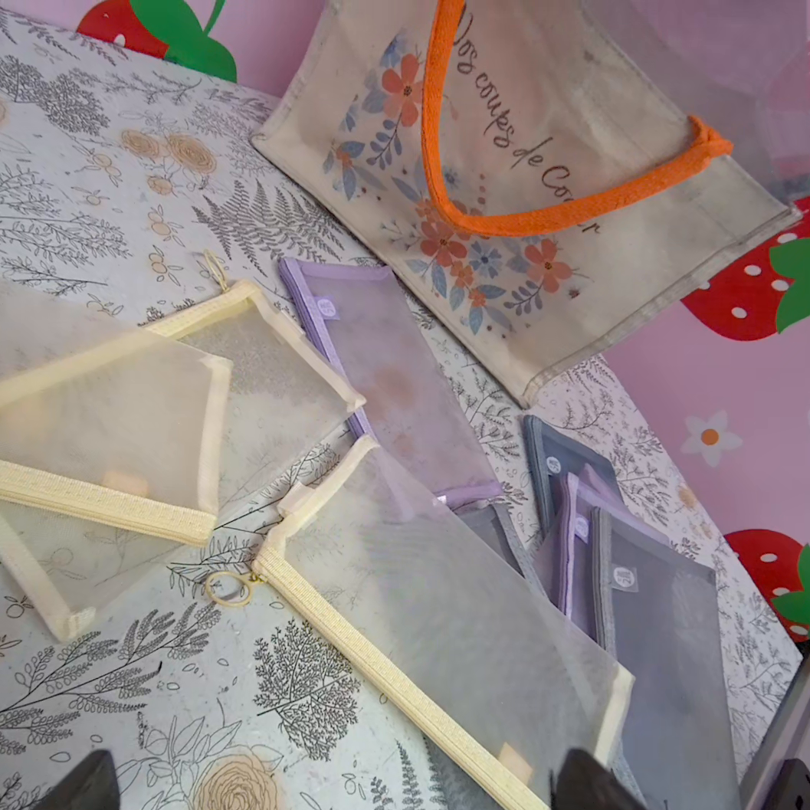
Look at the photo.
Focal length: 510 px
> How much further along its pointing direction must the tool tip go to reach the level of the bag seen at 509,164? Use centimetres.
35.1
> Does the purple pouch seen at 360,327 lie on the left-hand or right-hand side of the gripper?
right
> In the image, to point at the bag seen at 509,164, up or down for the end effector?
up
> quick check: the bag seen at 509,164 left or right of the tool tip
right
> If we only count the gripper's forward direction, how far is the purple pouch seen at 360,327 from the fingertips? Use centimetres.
35.1
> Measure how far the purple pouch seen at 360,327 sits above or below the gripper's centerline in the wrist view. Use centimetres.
0.3 up
